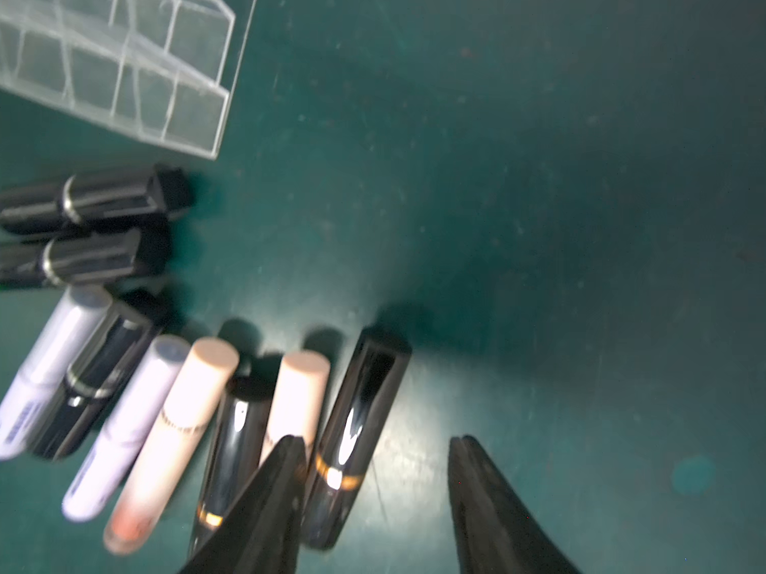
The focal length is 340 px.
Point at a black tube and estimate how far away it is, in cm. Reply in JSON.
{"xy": [380, 357], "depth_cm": 11.7}
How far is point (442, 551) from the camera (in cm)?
14.0
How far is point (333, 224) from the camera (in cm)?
13.7
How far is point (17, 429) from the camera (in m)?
0.153
